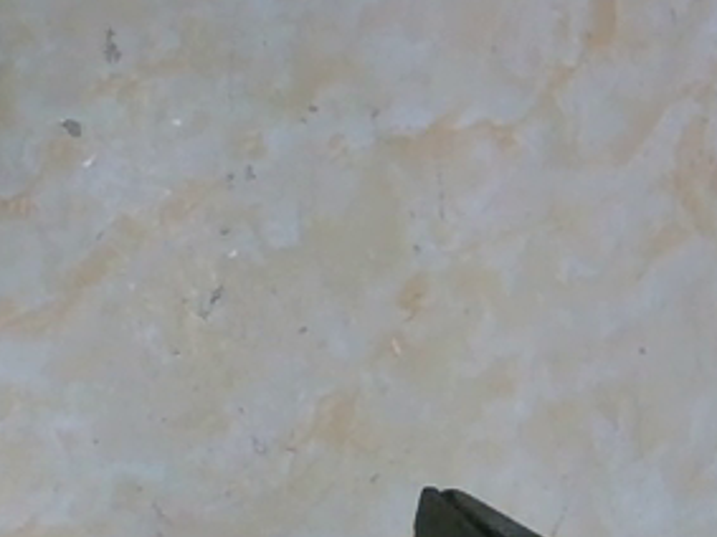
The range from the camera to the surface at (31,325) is 0.309 m.
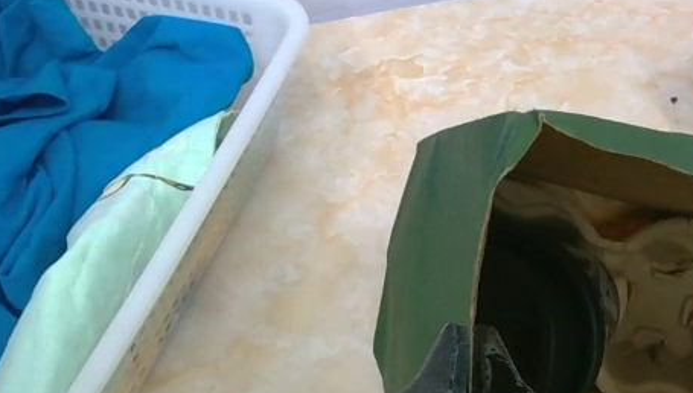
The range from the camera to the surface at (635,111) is 0.518 m.
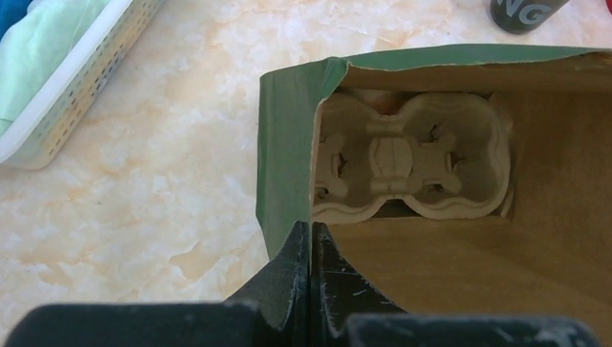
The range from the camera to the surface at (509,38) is 0.482 m.
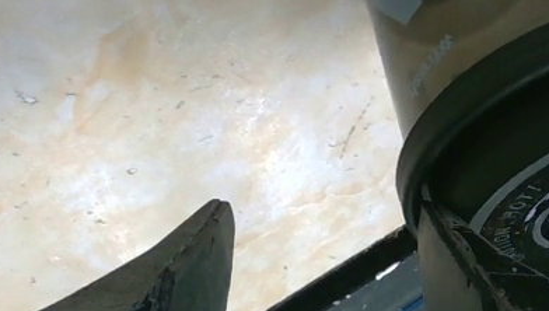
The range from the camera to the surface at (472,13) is 0.136 m.
